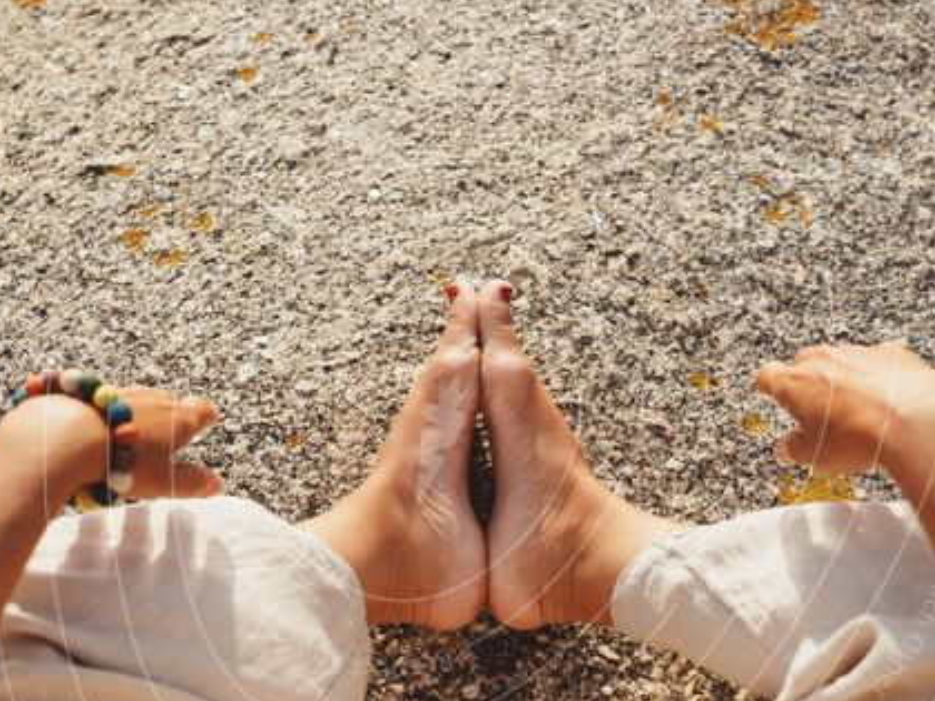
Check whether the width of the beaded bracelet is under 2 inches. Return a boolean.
false
